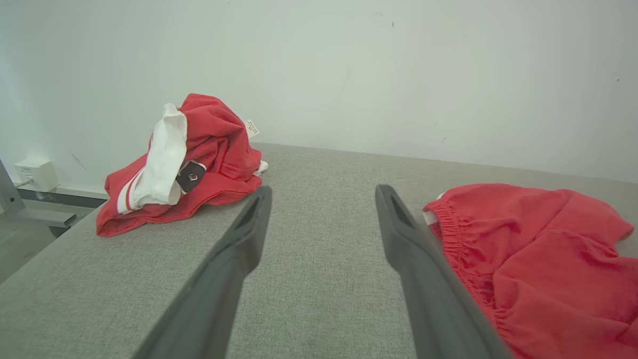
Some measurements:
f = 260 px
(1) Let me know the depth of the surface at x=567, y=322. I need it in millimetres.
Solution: 163 mm
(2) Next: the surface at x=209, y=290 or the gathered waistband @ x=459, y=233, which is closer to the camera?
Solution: the surface at x=209, y=290
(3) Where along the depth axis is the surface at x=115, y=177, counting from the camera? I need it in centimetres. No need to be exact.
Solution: 30 cm
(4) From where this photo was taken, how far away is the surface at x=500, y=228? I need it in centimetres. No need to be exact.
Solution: 27 cm
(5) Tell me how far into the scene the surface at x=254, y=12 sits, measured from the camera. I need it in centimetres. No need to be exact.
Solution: 57 cm
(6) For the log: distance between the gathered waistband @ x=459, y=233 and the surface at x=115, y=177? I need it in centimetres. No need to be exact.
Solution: 38 cm
